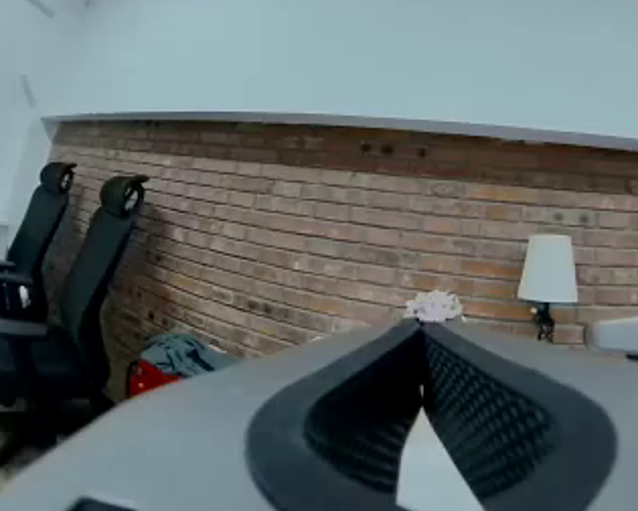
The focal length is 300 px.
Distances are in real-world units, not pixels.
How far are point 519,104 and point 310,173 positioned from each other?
0.726m

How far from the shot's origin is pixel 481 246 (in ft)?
2.731

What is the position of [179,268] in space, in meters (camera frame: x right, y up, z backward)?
(-0.565, -0.068, -1.285)

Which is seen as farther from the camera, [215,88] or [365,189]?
[215,88]

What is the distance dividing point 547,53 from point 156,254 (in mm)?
1668

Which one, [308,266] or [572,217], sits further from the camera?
[308,266]

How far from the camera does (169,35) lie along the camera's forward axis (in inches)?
49.93

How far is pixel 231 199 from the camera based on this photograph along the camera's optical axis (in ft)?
3.914

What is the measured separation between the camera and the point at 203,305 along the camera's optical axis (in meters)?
1.225

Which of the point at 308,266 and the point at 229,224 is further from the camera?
the point at 229,224

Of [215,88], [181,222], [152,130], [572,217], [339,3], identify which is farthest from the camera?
[152,130]

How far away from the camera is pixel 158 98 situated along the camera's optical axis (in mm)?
1225

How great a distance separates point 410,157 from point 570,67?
59.7 centimetres

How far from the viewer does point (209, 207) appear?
1.237 metres

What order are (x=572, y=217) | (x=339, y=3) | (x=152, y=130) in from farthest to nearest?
(x=152, y=130) → (x=339, y=3) → (x=572, y=217)

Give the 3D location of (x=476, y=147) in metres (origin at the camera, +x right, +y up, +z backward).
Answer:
(0.492, 0.331, -0.831)

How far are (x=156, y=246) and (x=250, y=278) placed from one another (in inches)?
20.09

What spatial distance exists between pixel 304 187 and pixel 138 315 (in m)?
0.957

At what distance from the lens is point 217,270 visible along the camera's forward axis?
120.2cm

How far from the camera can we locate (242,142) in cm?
119.3

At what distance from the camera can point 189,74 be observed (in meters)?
1.165

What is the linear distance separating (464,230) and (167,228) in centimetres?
118.4

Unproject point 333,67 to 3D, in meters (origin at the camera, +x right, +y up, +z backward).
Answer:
(0.020, 0.610, -0.893)
